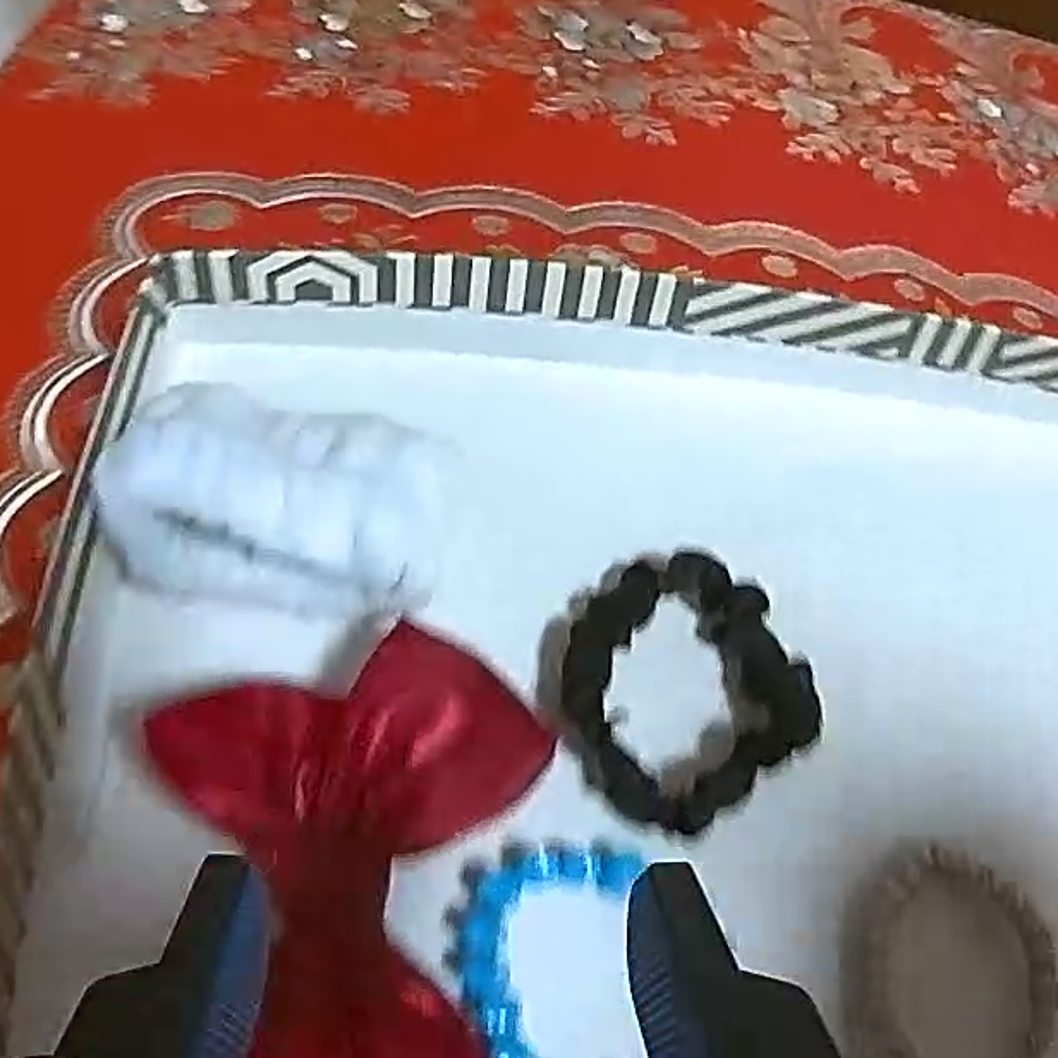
Question: Discarding the one that sits higher in the picture, which of the red bow or the white scrunchie located at x=220, y=498 is kept? Answer in JSON.
Answer: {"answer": "the red bow"}

Question: Would choosing the red bow be an error if the request was for whichever of the red bow and the black scrunchie located at x=775, y=691 is further right in the image? Answer in JSON.
Answer: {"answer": "yes"}

Question: Where should a robot be, right or left of the white scrunchie located at x=220, y=498, to pull it away from the side edge of the picture it's nearest? Answer in JSON.
Answer: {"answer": "right"}

Question: To bring the black scrunchie located at x=775, y=691 into the middle of the view after focusing on the white scrunchie located at x=220, y=498, should I tell the operator to pan left or right? Answer in JSON.
Answer: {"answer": "right"}

